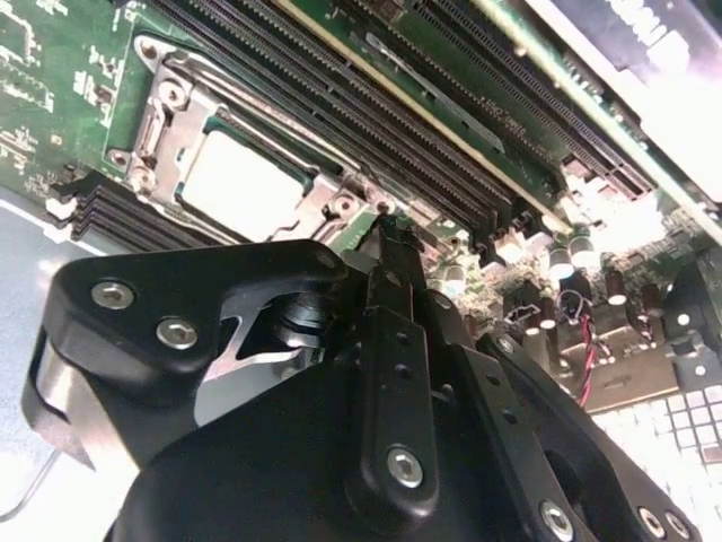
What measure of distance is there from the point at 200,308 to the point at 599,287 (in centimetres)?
16.0

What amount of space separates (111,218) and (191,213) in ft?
0.149

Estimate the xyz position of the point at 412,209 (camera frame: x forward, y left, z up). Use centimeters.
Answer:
(17.0, -2.0, 2.2)

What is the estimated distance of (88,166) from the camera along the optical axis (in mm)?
189

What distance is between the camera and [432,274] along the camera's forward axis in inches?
7.64

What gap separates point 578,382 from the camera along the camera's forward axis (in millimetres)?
192

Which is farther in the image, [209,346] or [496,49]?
[496,49]

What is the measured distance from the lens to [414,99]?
10.3cm

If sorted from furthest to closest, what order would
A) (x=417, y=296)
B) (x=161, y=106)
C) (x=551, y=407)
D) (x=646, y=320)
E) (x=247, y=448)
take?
(x=646, y=320) → (x=161, y=106) → (x=417, y=296) → (x=551, y=407) → (x=247, y=448)

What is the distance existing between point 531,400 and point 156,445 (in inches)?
3.03

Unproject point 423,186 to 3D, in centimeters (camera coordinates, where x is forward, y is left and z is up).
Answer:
(15.5, -2.2, 2.8)

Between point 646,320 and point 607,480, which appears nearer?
point 607,480

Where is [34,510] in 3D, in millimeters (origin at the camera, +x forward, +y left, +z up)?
(166, 122, -91)

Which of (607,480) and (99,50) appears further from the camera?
(99,50)

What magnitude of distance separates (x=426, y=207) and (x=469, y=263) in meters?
0.033

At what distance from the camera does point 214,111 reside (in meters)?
0.148

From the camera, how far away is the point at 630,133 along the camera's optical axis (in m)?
0.060

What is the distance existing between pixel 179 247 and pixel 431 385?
0.158 meters

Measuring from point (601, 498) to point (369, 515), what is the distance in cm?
4.9

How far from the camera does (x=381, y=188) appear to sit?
163 millimetres

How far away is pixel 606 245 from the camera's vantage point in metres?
0.163

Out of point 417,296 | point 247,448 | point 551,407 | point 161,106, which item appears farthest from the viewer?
point 161,106

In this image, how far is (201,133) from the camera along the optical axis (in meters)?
0.155
